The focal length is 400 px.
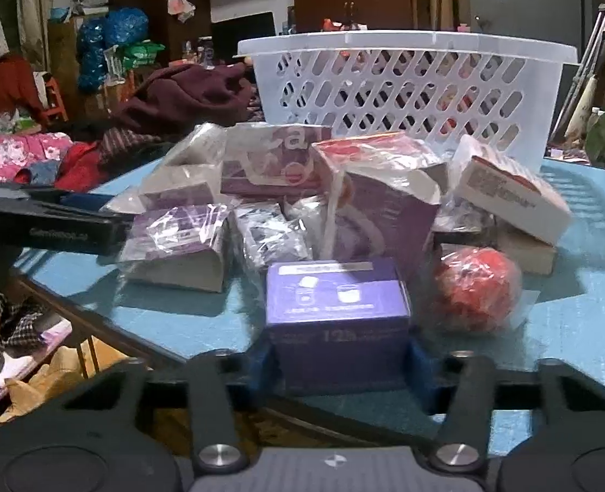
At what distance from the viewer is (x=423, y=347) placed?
0.11 m

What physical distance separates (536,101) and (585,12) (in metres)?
2.67

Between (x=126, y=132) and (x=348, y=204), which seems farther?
(x=126, y=132)

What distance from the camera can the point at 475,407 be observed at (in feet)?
0.23

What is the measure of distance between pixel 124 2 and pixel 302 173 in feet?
12.41

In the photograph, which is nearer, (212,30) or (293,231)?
(293,231)

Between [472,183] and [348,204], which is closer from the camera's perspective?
[348,204]

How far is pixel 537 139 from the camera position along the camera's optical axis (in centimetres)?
26.3

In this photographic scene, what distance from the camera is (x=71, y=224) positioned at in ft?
0.63

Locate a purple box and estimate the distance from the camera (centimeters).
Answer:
(338, 311), 11.7 centimeters

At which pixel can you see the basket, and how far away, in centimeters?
(406,88), 27.7 centimeters

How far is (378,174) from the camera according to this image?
161 mm

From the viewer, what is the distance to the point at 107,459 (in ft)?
0.17

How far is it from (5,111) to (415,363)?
3301 millimetres

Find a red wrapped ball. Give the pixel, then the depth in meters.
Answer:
(474, 290), 0.150 meters

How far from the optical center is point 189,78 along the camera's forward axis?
1.09m

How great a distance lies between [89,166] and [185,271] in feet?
3.38

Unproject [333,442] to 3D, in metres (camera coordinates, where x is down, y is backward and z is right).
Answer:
(0.072, -0.136, 0.010)

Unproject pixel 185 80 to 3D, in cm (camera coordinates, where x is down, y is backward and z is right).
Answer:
(-47.9, -108.7, -35.1)

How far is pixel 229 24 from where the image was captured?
9.613 ft
